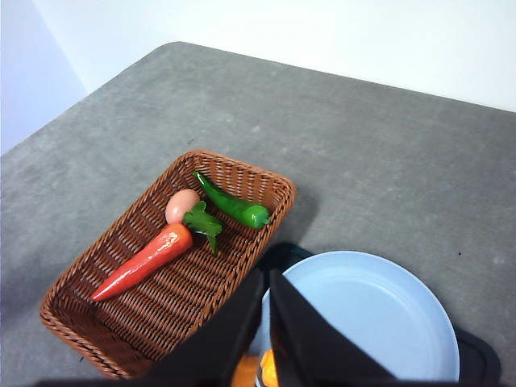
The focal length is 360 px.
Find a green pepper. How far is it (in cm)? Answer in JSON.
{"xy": [250, 214], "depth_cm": 44.1}
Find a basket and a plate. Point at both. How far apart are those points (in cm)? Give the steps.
Basket: at (126, 332), depth ≈ 42.5 cm
Plate: at (368, 297), depth ≈ 41.1 cm
Gap in the image plane ≈ 28.1 cm
Depth gap = 42.5 - 41.1 = 1.4 cm
Distance = sqrt(gap in the image plane^2 + depth gap^2) = sqrt(28.1^2 + 1.4^2) = 28.1 cm
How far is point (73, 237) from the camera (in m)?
0.55
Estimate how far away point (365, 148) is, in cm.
58.0
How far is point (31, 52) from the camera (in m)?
1.02
